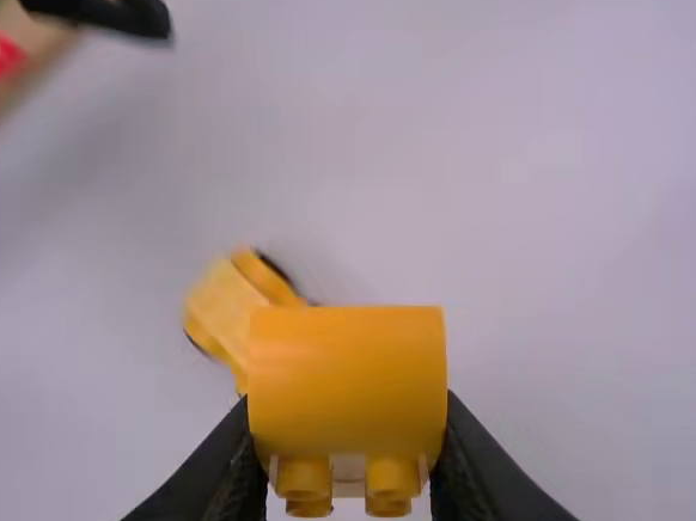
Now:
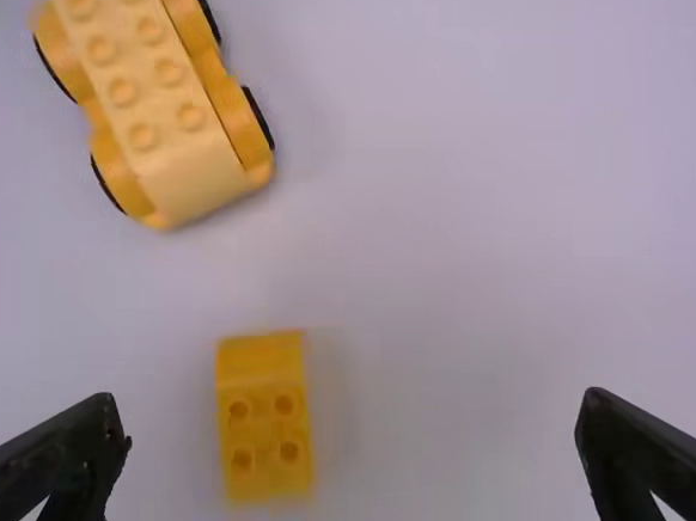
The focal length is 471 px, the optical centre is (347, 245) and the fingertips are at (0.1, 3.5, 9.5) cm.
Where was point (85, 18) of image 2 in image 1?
[209, 309]
